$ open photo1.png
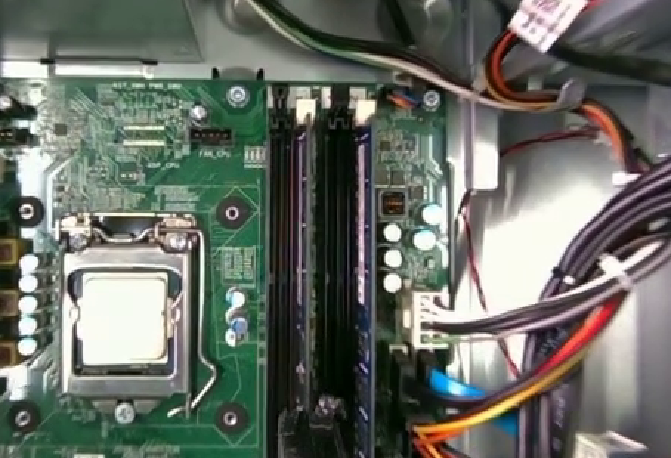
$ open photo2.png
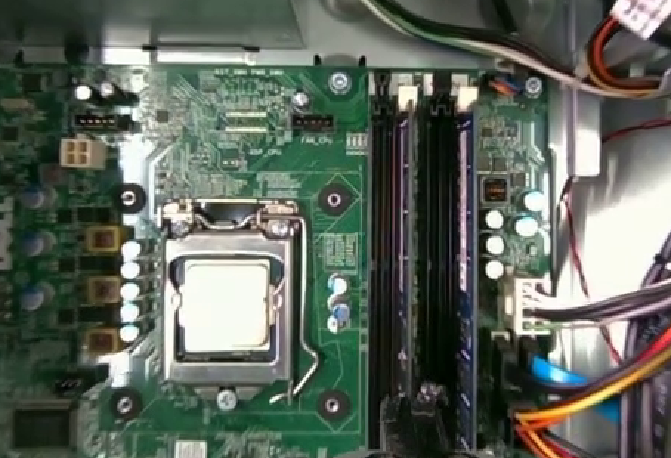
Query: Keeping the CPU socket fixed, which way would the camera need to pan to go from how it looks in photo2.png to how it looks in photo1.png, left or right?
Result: right
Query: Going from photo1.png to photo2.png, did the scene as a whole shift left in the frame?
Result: no
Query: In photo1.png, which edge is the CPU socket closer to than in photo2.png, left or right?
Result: left
